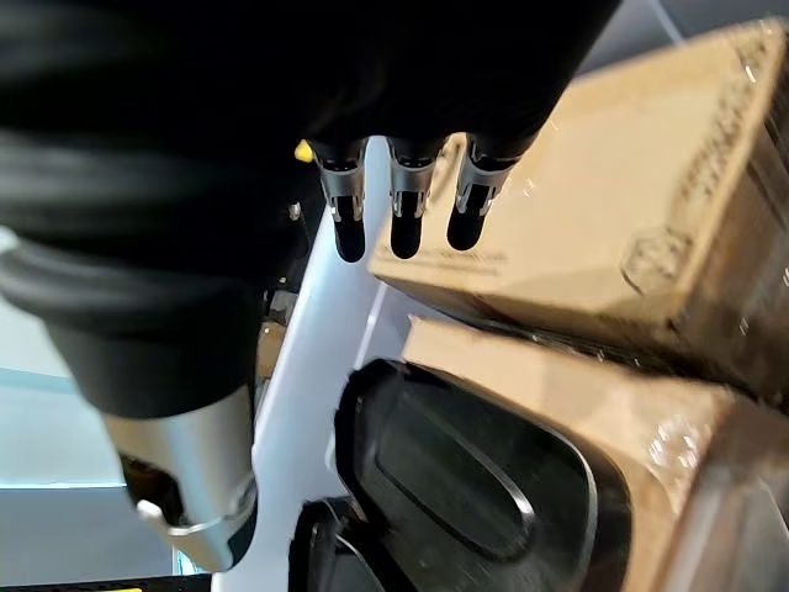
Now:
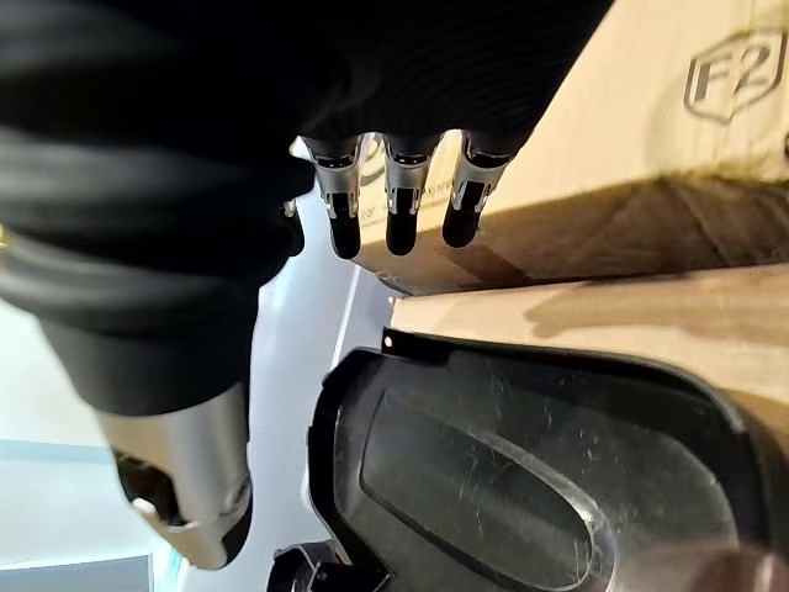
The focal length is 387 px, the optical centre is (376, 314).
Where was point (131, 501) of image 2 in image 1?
on the gripper
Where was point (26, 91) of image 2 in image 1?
on the gripper
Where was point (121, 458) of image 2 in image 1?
on the gripper
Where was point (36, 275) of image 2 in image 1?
on the gripper
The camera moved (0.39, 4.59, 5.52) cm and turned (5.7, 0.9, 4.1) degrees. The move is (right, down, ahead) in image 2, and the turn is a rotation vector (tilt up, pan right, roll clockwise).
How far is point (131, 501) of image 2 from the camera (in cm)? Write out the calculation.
In image 1: it moves with the camera, so can't triangulate
Depth ≈ 7.5 cm
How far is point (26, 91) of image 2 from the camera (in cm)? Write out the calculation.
In image 1: it moves with the camera, so can't triangulate
Depth ≈ 4.1 cm
